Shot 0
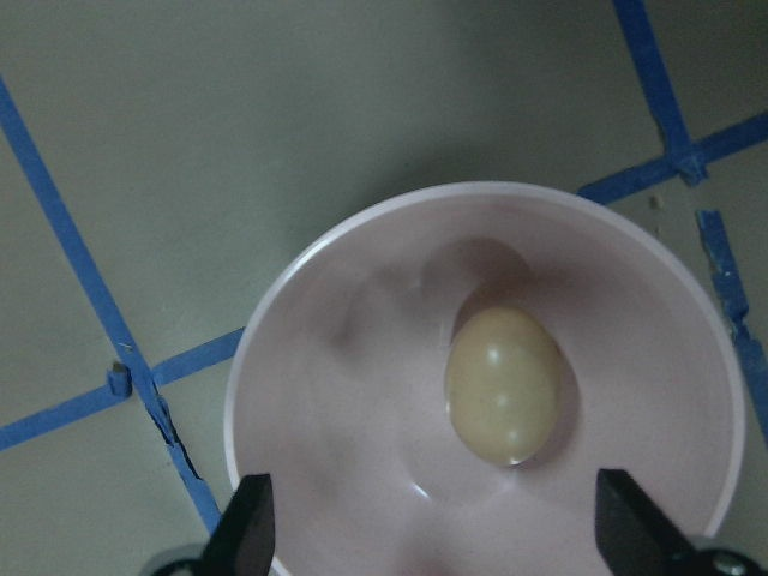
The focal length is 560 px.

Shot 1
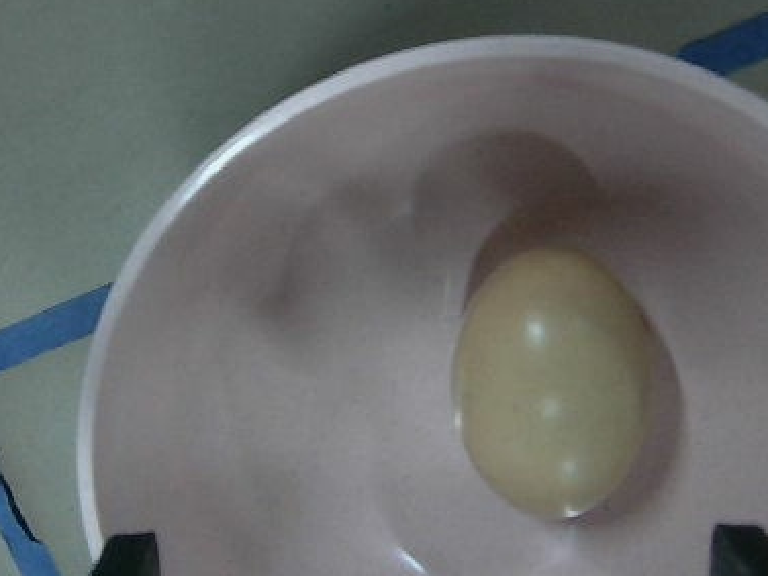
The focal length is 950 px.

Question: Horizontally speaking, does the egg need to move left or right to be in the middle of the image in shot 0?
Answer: left

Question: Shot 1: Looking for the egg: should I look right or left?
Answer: right

